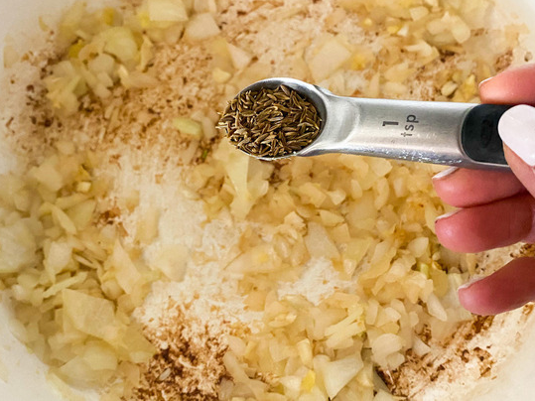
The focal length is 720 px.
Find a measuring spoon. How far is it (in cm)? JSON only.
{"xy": [451, 128], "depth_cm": 18.3}
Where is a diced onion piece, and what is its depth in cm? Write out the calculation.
Position in the image: (90, 315)
Opposite edges: (62, 293), (118, 334)
Apparent size = sqrt((118 - 62)^2 + (334 - 293)^2) = 69 px
Real size: about 2.3 cm
Depth = focal length * real size / apparent size = 720 * 2.3 / 69 = 24.0 cm
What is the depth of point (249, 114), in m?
0.218
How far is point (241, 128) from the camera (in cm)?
21.8
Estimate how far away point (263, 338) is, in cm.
23.6
